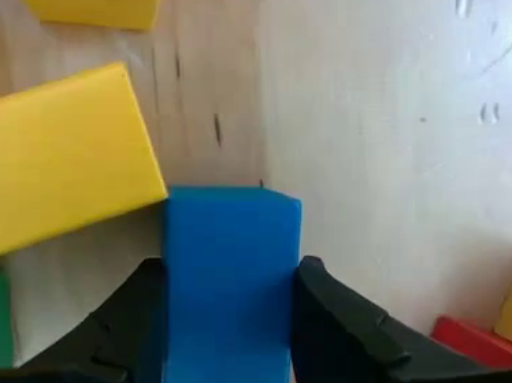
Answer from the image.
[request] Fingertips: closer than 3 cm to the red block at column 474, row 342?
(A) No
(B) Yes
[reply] (A) No
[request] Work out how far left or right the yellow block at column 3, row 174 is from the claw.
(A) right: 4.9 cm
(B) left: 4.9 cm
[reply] (B) left: 4.9 cm
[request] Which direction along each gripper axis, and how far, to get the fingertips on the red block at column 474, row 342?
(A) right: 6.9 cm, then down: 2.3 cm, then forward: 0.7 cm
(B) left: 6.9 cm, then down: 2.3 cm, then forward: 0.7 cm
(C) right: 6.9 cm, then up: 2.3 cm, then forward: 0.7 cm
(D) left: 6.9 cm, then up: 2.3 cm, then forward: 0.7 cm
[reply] (A) right: 6.9 cm, then down: 2.3 cm, then forward: 0.7 cm
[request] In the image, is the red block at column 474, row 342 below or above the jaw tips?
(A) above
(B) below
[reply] (B) below
